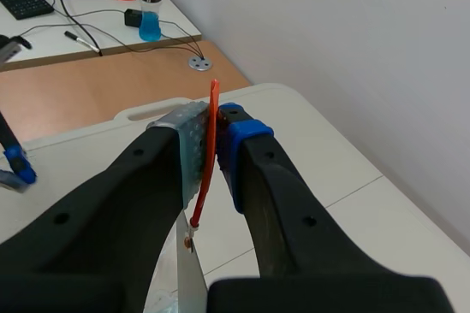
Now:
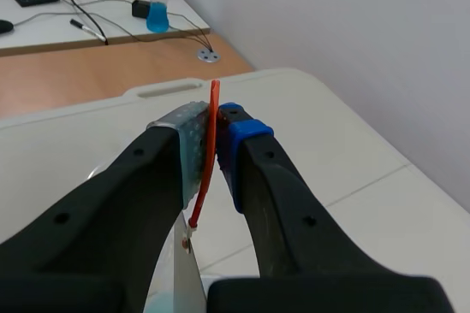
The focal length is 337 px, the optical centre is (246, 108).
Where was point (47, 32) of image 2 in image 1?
[42, 45]
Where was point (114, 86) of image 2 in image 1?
[108, 98]
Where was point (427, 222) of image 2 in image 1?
[394, 233]
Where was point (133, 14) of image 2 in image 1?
[126, 24]
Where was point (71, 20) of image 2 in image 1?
[65, 32]
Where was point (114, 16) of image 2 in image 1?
[107, 26]
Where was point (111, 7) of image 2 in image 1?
[104, 17]
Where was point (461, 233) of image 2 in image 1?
[424, 243]
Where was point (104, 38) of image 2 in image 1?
[98, 49]
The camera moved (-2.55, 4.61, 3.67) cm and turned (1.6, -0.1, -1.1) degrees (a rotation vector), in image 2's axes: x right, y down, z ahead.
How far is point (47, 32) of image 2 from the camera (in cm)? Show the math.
Same point in image 1: (42, 45)
Lens distortion: small
Without the rotation = (42, 45) rotated by (-1.6, 0.1, 1.1) degrees = (45, 51)
Parallax in y = 51 − 32 = 19 px
Pixels from centre = 51 − 108 = -57 px
Depth = (focal length × move down − pixels from centre × move ahead) / parallax = (337 × 4.61 − (-57) × 3.67) / 19 = (1553.57 − (-209.19)) / 19 = 1762.76 / 19 = 92.8 cm
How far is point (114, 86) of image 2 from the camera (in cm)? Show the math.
Same point in image 1: (108, 98)
Lens distortion: small
Without the rotation = (108, 98) rotated by (-1.6, 0.1, 1.1) degrees = (109, 105)
Parallax in y = 105 − 86 = 19 px
Pixels from centre = 105 − 108 = -3 px
Depth = (focal length × move down − pixels from centre × move ahead) / parallax = (337 × 4.61 − (-3) × 3.67) / 19 = (1553.57 − (-11.01)) / 19 = 1564.58 / 19 = 82.3 cm
